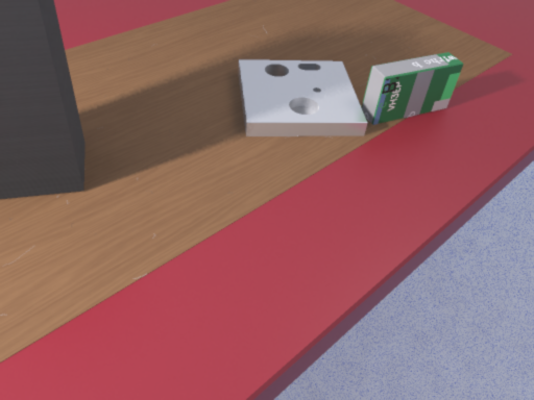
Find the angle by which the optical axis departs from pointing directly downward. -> 46 degrees
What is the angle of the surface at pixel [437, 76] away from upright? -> 0 degrees
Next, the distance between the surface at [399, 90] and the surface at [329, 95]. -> 5.6 cm
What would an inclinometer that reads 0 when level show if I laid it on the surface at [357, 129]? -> 90 degrees
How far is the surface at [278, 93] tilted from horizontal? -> 0 degrees
